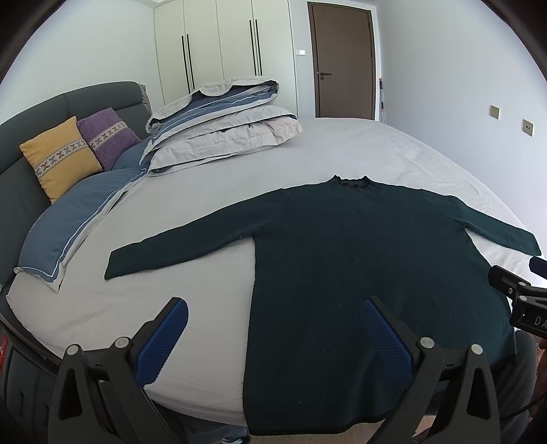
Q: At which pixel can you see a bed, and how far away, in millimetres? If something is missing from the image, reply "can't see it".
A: (342, 150), 783 mm
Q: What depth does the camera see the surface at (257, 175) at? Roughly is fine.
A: 643 mm
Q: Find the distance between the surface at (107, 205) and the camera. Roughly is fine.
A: 611 mm
